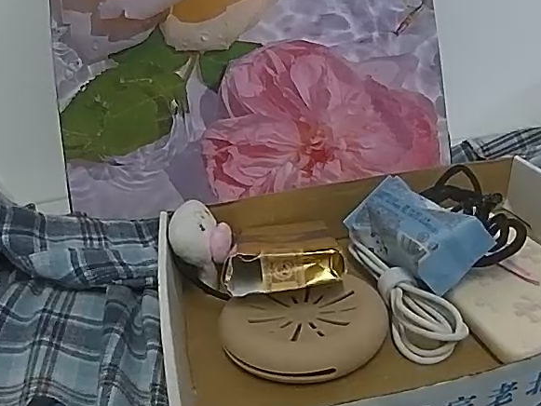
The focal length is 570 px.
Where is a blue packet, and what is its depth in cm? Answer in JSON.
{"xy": [419, 241], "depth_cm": 27.4}
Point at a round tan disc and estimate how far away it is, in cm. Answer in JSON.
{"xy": [303, 334], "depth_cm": 25.9}
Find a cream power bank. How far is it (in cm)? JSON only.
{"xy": [535, 306], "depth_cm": 26.4}
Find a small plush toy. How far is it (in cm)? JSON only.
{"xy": [197, 234], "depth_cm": 30.0}
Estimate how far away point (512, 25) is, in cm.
52.2
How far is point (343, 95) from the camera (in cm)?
42.0
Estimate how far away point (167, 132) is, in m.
0.415
